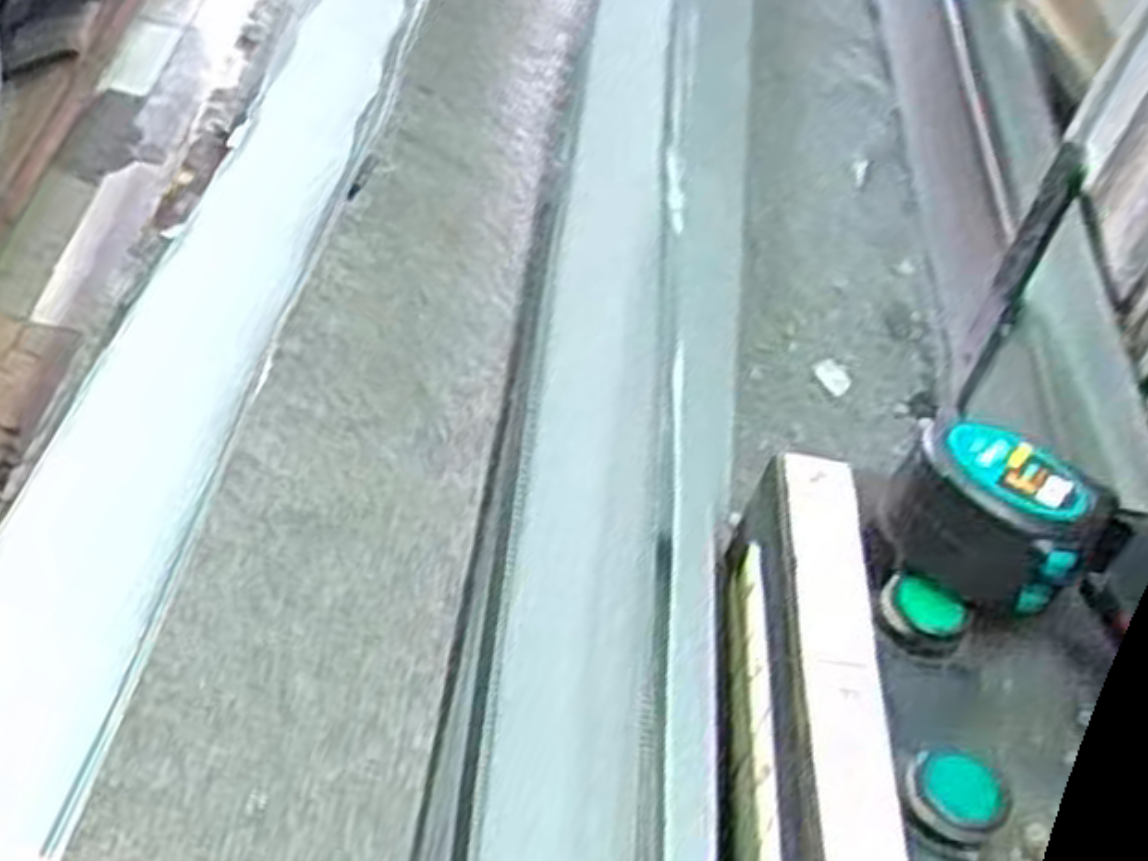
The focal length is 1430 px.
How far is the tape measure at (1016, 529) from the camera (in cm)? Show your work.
Opposite edges: (898, 468), (1087, 571)
Real size ≈ 7.2 cm
Size in pixels = sqrt((1087 - 898)^2 + (571 - 468)^2) = 215 px
Depth = focal length * real size / size in pixels = 1430 * 7.2 / 215 = 47.9 cm
